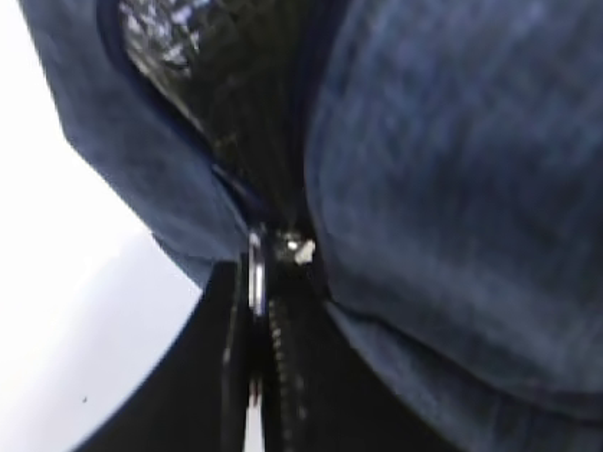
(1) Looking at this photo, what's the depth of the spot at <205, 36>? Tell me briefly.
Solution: Somewhere near 8.8 cm.
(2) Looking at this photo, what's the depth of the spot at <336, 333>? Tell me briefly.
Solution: Somewhere near 9.4 cm.
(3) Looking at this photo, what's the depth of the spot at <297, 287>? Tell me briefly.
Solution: Somewhere near 10.6 cm.
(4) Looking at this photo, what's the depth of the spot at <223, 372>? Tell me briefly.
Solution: Somewhere near 8.4 cm.
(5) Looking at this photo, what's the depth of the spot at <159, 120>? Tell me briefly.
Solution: Somewhere near 10.6 cm.
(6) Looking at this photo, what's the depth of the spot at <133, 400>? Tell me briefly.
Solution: Somewhere near 7.9 cm.
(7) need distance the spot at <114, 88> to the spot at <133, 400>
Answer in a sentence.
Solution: That's roughly 4.8 cm.
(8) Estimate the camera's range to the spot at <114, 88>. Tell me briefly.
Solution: About 10.4 cm from the camera.
